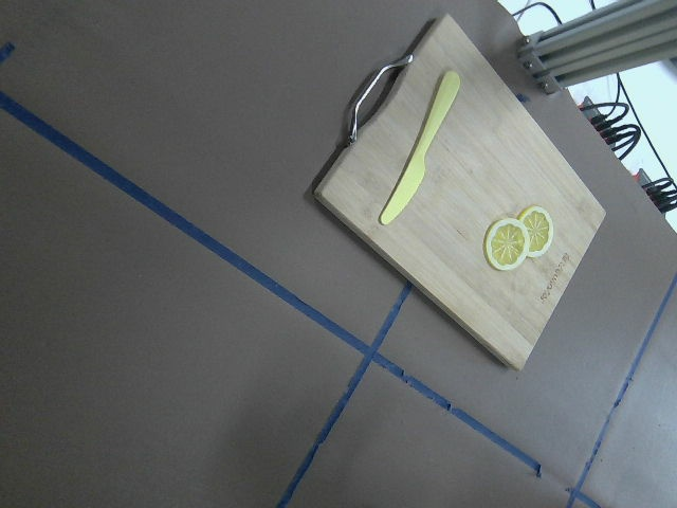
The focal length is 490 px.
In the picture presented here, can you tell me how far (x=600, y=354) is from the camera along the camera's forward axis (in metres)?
0.67

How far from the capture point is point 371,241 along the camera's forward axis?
1.589ft

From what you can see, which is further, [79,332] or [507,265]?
[507,265]

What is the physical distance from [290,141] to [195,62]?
0.10 meters

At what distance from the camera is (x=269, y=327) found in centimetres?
45.8

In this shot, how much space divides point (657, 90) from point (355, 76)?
1.838 feet

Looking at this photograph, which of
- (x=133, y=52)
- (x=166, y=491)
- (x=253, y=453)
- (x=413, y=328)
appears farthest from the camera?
(x=413, y=328)

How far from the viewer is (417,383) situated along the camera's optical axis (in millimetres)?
537

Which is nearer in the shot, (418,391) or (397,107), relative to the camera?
(397,107)

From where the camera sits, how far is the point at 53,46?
368 millimetres

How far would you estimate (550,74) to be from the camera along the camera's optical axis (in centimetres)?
55.9

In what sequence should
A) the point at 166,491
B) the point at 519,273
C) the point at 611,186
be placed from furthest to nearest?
the point at 611,186 → the point at 519,273 → the point at 166,491

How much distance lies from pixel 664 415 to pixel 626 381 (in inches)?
4.62

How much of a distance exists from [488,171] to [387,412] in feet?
0.93

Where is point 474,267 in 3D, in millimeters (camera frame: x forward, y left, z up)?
(542, -149, -11)

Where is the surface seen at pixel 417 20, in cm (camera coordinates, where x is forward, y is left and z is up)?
(50.6, -8.1, 24.3)

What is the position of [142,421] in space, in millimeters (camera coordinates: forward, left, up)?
(413, 165, -139)

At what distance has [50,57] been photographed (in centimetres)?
36.8

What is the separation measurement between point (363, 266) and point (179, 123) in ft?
0.71

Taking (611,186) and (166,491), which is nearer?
(166,491)

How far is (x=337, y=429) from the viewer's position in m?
0.50

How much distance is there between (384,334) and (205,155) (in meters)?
0.25

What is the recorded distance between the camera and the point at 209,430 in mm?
439
